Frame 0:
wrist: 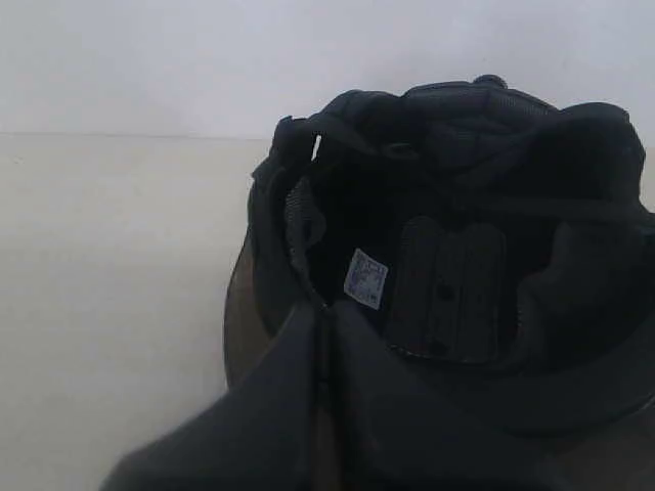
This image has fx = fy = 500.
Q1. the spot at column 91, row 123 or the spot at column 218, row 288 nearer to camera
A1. That would be the spot at column 218, row 288.

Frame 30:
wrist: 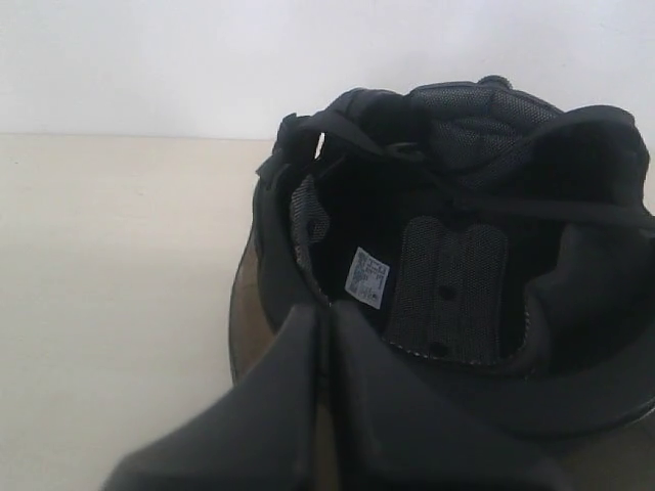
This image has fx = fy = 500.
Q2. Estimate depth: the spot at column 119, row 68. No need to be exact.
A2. I'd estimate 0.59 meters.

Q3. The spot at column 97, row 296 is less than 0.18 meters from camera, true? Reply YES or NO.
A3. NO

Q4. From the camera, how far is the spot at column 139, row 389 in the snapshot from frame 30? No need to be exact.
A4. Looks like 0.32 meters.

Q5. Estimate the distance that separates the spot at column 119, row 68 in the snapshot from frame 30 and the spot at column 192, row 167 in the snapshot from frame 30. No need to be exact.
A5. Roughly 0.14 meters.

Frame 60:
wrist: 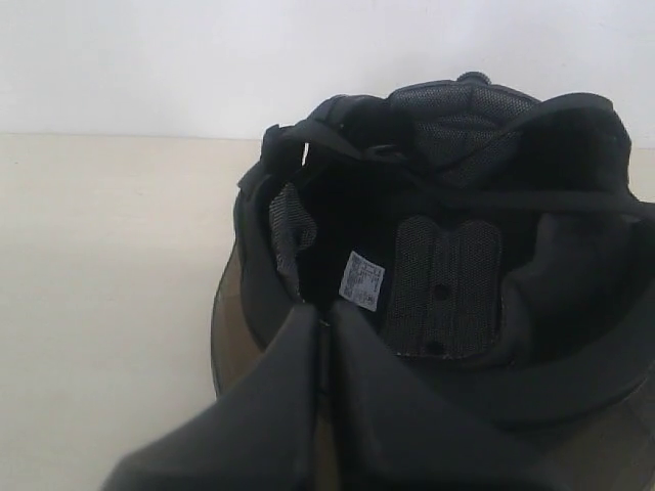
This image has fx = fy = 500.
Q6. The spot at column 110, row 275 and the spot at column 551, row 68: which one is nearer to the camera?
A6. Looks like the spot at column 110, row 275.

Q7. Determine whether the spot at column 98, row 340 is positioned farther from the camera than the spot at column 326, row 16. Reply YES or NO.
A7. NO

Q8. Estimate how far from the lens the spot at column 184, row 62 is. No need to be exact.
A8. The spot at column 184, row 62 sits about 0.59 meters away.

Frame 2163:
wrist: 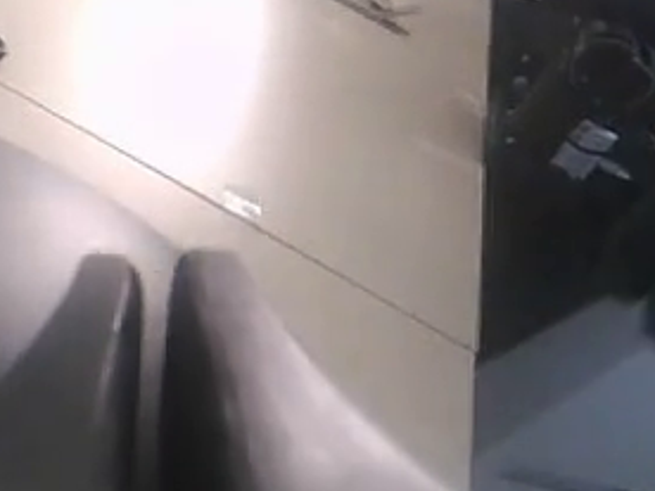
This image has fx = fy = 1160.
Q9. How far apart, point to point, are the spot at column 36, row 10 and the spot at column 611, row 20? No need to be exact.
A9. It's about 0.50 meters.

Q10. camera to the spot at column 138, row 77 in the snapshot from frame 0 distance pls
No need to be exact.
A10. The spot at column 138, row 77 in the snapshot from frame 0 sits about 0.60 meters away.

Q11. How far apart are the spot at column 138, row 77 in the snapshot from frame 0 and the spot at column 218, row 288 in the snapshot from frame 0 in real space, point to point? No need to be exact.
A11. It comes to 0.32 meters.

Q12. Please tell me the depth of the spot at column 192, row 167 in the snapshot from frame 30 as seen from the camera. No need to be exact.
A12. 0.59 meters.

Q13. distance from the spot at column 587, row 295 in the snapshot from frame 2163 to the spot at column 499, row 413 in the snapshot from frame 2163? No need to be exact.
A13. My estimate is 0.16 meters.

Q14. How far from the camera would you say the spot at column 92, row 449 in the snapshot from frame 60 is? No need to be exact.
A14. I'd estimate 0.29 meters.

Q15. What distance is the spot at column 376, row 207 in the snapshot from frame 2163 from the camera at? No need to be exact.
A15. Looks like 0.96 meters.

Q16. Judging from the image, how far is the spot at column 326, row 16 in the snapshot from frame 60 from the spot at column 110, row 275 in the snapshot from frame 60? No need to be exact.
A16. About 0.35 meters apart.

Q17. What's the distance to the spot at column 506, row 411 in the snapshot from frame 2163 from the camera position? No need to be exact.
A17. Depth: 1.33 meters.

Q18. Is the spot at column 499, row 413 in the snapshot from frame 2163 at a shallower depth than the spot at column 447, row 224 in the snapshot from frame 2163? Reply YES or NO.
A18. NO

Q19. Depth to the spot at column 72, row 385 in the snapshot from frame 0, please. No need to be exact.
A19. Somewhere near 0.32 meters.

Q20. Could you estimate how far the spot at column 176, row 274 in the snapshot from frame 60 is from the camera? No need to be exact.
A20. Roughly 0.42 meters.

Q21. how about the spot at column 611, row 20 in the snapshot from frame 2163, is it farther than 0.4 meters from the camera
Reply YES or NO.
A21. YES

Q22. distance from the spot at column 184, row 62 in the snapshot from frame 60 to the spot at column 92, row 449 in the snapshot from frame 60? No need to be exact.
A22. It comes to 0.44 meters.

